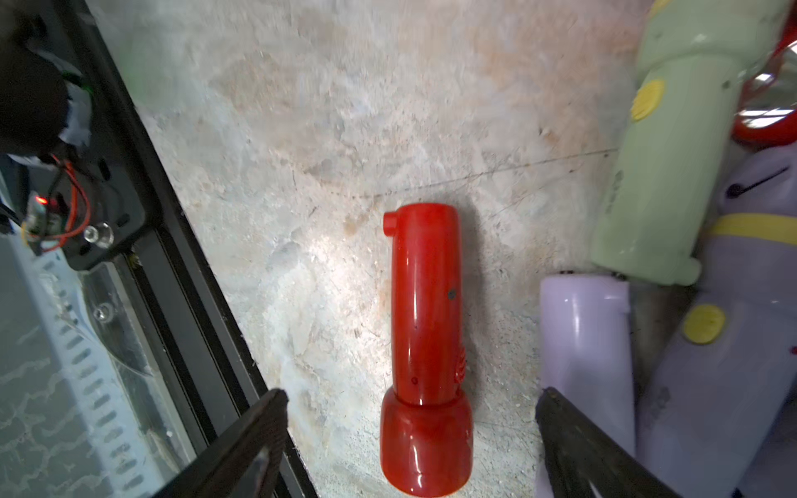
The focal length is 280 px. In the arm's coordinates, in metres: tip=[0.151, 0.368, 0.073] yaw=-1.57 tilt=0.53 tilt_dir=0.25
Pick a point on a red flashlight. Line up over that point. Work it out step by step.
Red flashlight: at (427, 417)
Where the gripper would land: (417, 368)
Offset right in the image ≈ 0.005 m
Offset up in the image ≈ -0.019 m
Image right, in the arm's axes = (cos(yaw), sin(yaw)) = (cos(-1.57), sin(-1.57)) = (0.001, -1.000)
Image up, in the arm's axes = (-sin(yaw), cos(yaw)) = (1.000, 0.001)
Move = offset right * image right + offset up * image up = 0.005 * (0.001, -1.000) + (-0.019) * (1.000, 0.001) = (-0.019, -0.005) m
Goal = tip + move = (0.151, 0.368) + (-0.019, -0.005) = (0.132, 0.363) m
Length of the move = sqrt((-0.019)^2 + (-0.005)^2) = 0.01965 m
Already lined up (within 0.02 m)? 0.01965 < 0.02, so yes
